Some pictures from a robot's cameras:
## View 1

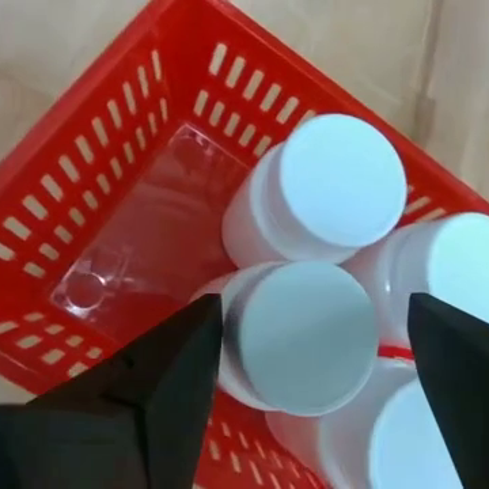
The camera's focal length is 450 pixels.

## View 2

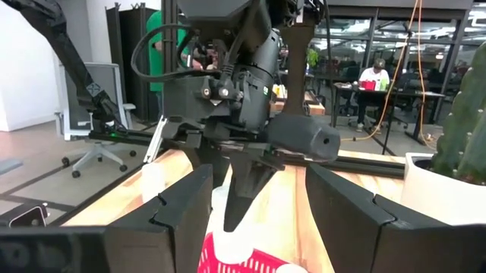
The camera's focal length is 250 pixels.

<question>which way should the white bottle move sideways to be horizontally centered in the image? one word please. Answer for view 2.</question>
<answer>right</answer>
